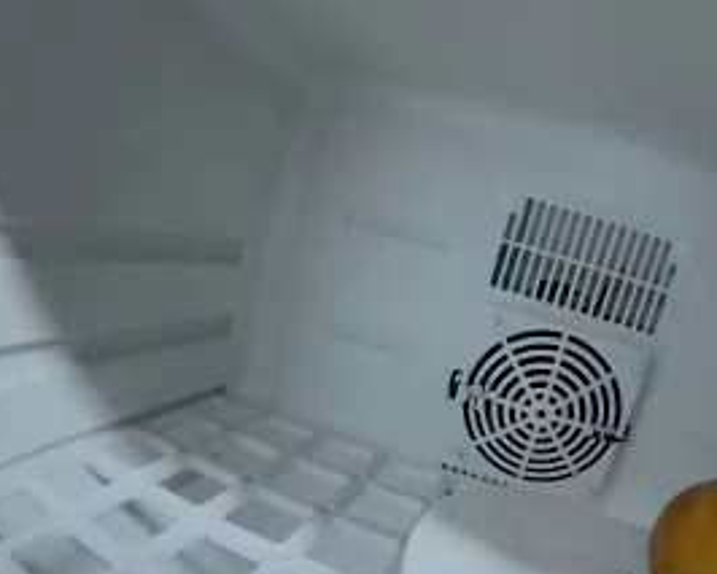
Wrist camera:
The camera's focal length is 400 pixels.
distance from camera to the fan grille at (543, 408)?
Approximately 6.2 in
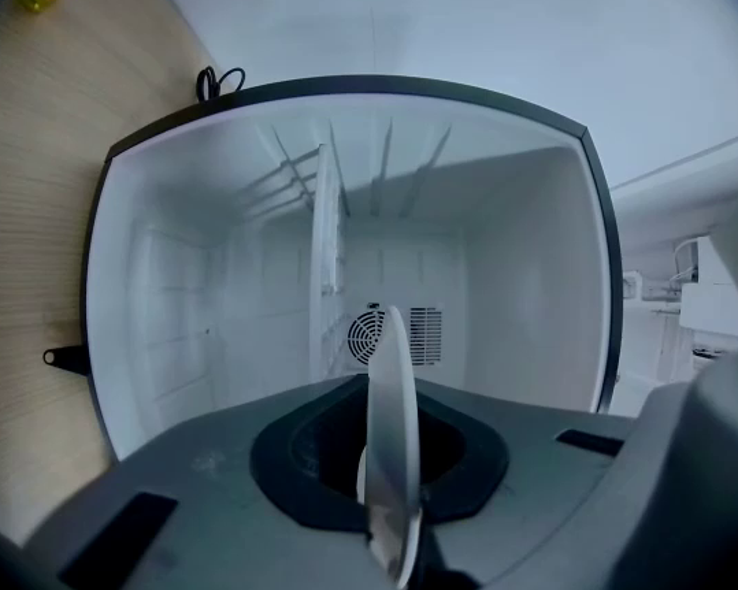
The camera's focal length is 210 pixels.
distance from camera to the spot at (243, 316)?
Approximately 10.8 in
